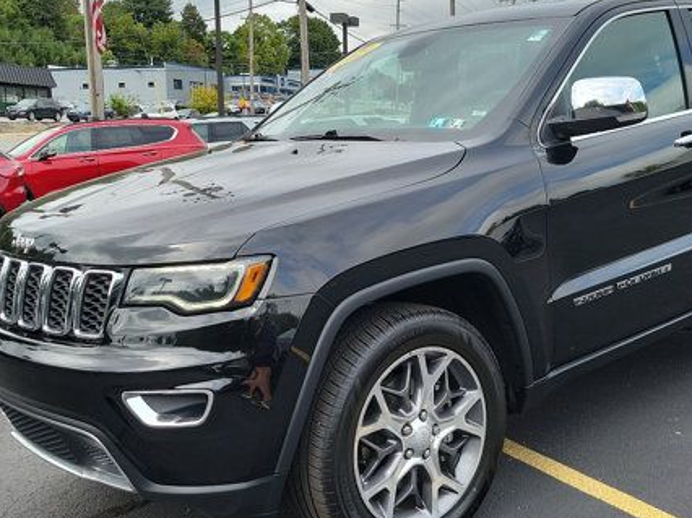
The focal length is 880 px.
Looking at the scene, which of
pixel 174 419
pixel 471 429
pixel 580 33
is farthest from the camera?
pixel 580 33

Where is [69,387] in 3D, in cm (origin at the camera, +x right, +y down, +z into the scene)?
(-78, 36, 255)

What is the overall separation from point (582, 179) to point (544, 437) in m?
1.20

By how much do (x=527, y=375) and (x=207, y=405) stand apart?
47.7 inches

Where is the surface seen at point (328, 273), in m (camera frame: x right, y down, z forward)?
(-0.05, 0.04, 2.57)

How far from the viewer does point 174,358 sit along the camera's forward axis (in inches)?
95.9

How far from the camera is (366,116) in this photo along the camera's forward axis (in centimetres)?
376

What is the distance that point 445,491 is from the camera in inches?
115

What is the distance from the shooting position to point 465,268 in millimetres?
2848

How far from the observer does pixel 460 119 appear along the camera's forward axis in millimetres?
3362

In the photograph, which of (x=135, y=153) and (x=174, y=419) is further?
(x=135, y=153)

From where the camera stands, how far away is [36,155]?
13224 mm

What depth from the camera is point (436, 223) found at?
9.26 ft

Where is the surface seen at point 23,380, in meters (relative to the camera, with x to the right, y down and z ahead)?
(-0.96, 0.37, 2.72)

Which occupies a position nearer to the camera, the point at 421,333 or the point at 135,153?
the point at 421,333

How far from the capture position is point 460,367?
2.90 m

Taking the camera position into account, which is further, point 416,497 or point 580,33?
point 580,33

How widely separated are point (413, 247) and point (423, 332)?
10.5 inches

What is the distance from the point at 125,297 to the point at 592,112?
5.83 ft

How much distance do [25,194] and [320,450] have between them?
10.2 meters

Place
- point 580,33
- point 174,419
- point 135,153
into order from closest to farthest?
point 174,419 → point 580,33 → point 135,153

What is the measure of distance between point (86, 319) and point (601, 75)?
2229mm

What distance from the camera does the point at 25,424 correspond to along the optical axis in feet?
9.61
